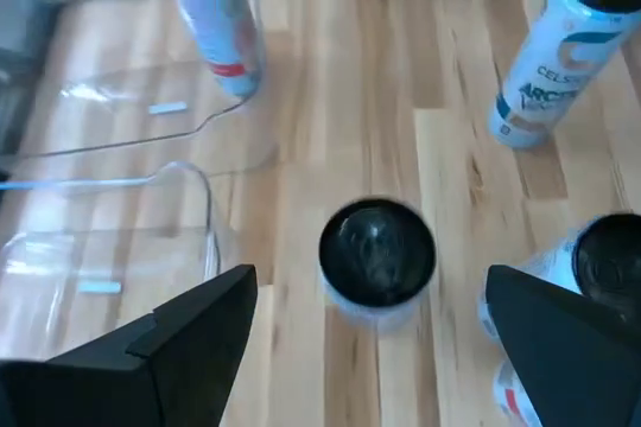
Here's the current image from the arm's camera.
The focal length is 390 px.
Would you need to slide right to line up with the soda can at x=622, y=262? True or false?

true

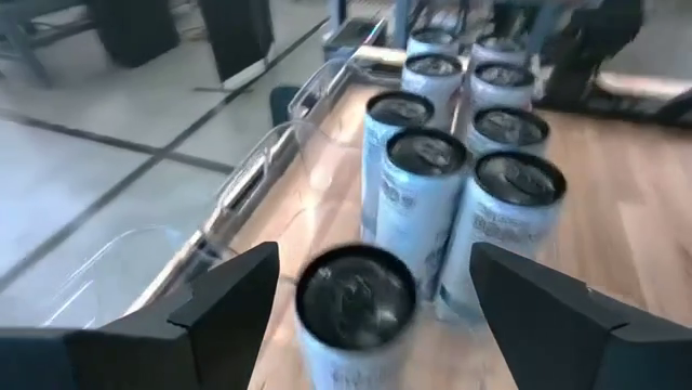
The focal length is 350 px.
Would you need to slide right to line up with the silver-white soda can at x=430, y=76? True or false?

true

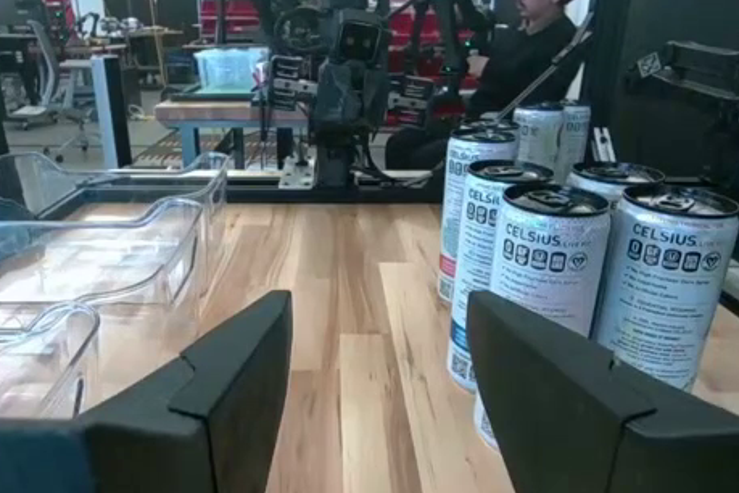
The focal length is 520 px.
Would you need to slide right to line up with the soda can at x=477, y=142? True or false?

true

